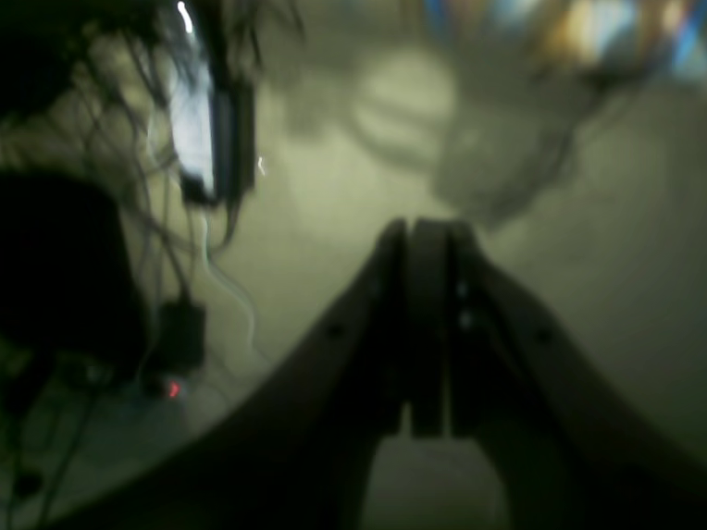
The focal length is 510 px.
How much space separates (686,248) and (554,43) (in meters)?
0.10

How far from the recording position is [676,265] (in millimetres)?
186

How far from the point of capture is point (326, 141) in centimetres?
17.8

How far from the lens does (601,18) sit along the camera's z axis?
14.7 centimetres

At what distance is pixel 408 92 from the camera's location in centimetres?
16.6

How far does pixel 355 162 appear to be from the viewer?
0.18 metres

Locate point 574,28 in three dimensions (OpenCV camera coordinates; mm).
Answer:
(67, -73, 149)

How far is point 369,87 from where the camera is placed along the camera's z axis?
0.17m

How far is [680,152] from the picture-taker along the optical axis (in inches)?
6.44

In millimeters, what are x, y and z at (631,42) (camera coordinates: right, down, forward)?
(86, -70, 149)

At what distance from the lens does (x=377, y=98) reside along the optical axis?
16.9cm

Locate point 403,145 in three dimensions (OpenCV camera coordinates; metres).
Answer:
(0.018, -0.041, 0.175)

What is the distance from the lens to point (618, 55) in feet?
0.49
